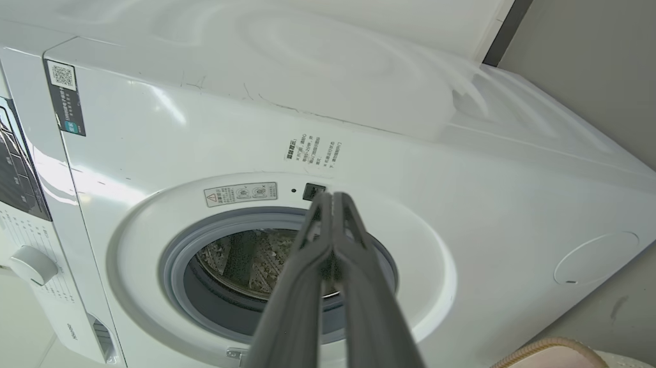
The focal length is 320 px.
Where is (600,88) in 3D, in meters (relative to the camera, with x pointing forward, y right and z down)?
(0.545, 0.485, -0.171)

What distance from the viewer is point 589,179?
333 millimetres

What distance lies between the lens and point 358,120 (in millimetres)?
287

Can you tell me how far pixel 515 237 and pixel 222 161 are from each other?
13.62 inches

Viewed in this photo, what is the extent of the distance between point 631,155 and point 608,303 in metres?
0.226

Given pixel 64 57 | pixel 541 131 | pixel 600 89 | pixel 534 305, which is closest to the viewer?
pixel 64 57

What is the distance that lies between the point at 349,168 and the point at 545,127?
12.74 inches

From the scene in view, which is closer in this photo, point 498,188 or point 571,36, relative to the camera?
point 498,188

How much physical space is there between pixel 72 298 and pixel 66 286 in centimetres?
3.2

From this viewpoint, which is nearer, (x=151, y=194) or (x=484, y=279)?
(x=151, y=194)

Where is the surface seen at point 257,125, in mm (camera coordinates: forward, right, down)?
(276, -62, -51)

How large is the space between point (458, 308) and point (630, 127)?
0.397m

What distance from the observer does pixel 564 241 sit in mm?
385

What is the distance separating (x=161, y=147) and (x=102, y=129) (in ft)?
0.170

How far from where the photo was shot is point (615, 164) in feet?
1.296

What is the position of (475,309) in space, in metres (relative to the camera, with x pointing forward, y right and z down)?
(0.473, 0.224, 0.190)

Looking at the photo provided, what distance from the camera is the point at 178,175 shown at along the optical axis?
0.307m

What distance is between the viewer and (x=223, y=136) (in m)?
0.282

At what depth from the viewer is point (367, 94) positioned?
1.141ft

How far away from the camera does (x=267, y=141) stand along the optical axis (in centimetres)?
28.6

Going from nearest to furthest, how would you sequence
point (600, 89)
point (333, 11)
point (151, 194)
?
point (151, 194) → point (600, 89) → point (333, 11)

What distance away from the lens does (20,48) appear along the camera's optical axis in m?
0.237

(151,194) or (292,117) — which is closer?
(292,117)
